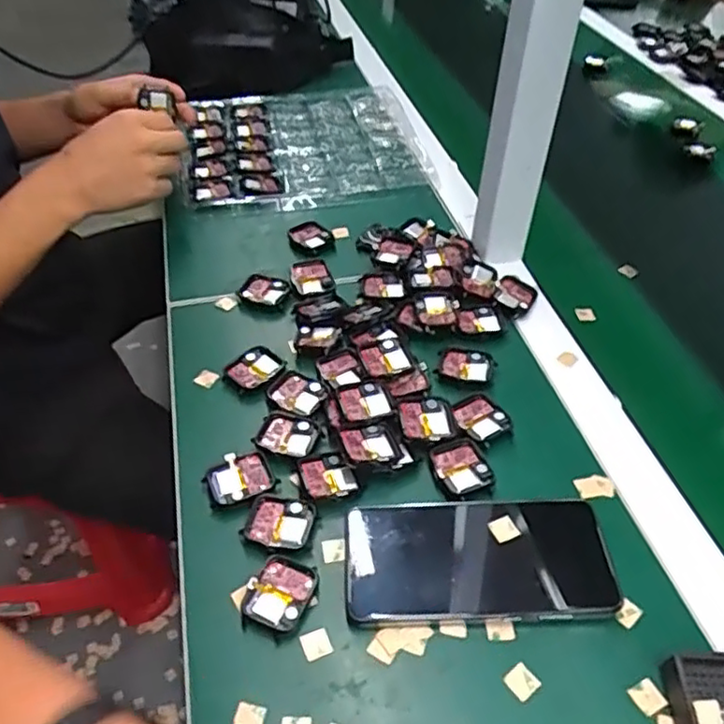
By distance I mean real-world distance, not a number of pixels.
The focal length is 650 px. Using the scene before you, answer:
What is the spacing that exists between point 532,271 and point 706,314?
0.398 m

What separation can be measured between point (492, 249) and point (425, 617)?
0.362 metres

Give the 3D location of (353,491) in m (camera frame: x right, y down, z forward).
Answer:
(-0.006, 0.090, 0.450)

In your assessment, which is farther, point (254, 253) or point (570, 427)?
point (254, 253)

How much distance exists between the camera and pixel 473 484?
45.0cm

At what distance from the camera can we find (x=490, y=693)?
36.1cm

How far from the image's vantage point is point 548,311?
1.906 ft

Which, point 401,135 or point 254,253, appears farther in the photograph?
point 401,135

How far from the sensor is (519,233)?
2.024 feet

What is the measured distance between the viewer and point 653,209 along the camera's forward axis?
88.4cm

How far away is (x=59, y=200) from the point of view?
1.879 feet

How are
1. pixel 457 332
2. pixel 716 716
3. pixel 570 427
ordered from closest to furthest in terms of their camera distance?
pixel 716 716 → pixel 570 427 → pixel 457 332

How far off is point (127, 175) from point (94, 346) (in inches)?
9.23

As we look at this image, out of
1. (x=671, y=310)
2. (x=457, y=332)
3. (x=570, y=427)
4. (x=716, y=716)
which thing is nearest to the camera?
(x=716, y=716)

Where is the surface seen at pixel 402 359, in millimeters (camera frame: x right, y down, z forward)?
(33, -2, 526)

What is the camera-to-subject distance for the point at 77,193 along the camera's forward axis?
594 mm

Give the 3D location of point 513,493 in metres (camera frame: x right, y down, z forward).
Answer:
(0.104, 0.090, 0.447)

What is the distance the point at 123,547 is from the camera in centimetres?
100.9

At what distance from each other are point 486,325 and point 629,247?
0.457 m

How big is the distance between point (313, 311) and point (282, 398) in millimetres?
105

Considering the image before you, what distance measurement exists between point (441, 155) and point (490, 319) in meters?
0.295

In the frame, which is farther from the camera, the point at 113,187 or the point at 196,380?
the point at 113,187

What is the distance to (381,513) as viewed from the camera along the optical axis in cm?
42.9
